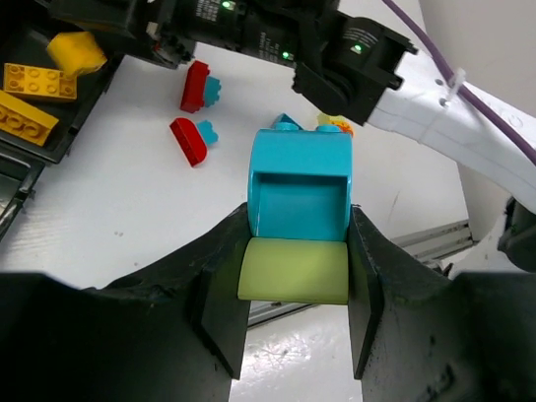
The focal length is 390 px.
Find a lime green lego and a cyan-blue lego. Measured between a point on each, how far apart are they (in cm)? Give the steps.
Lime green lego: pixel (299, 271), depth ≈ 11.6 cm
Cyan-blue lego: pixel (301, 169), depth ≈ 12.1 cm
Difference in the image plane ≈ 3.0 cm
Depth difference = 12.1 − 11.6 = 0.5 cm
Distance = √(difference in the image plane² + depth difference²) = √(3.0² + 0.5²) = 3.0 cm
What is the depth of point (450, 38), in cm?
92.2
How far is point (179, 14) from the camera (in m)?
0.32
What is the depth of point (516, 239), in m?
0.36
